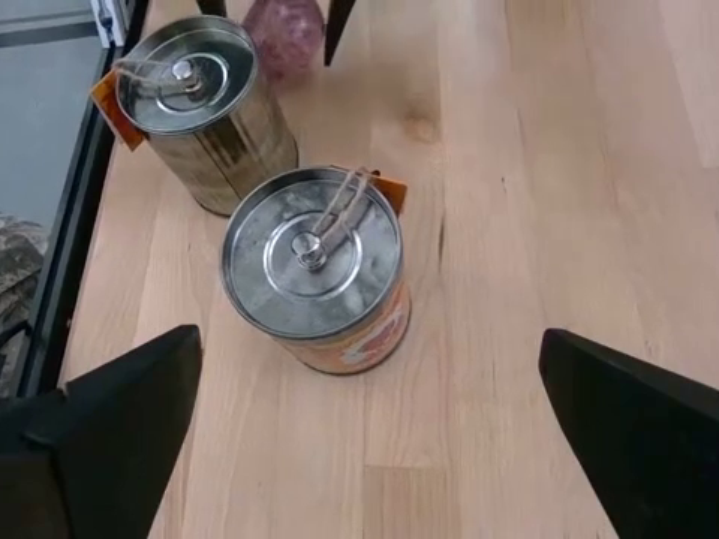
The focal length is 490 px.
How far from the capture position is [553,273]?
27.0 centimetres

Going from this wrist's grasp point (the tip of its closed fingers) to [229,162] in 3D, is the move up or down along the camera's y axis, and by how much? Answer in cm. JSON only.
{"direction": "up", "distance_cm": 7.4}

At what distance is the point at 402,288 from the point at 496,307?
0.230ft

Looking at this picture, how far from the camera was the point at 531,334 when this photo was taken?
0.853ft

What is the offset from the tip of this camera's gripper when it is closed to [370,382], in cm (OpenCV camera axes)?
(0.2, 4.2, 15.1)

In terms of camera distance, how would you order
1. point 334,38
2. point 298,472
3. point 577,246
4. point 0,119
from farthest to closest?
point 0,119
point 334,38
point 577,246
point 298,472

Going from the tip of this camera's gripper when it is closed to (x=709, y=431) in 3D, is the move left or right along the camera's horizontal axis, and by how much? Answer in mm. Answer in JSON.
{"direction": "right", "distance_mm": 43}

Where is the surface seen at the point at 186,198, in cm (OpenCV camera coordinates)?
(-11.6, -4.8, 31.9)

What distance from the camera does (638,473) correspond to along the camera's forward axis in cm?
8.0

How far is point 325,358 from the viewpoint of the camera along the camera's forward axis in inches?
8.63

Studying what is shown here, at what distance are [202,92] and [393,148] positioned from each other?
0.409ft

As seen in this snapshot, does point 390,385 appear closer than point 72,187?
Yes

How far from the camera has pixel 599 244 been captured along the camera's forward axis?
272 millimetres

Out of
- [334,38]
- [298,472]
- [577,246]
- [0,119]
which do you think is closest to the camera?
[298,472]

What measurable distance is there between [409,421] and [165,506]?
0.14 m

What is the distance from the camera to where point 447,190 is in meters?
0.30

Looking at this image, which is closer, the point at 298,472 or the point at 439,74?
the point at 298,472

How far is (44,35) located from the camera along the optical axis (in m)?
1.43

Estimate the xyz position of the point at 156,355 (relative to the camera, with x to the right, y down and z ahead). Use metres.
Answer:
(-0.037, 0.016, 0.086)

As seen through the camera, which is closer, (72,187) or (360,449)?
(360,449)

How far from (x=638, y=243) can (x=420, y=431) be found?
0.510 feet

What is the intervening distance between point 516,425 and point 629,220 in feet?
0.43

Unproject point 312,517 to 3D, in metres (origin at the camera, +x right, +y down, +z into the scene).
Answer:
(-0.024, 0.123, 0.240)

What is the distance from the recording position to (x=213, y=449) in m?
0.26

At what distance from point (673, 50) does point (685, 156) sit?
7.7 centimetres

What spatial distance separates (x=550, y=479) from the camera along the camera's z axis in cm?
23.4

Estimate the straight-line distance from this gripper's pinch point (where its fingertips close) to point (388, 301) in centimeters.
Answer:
8.7
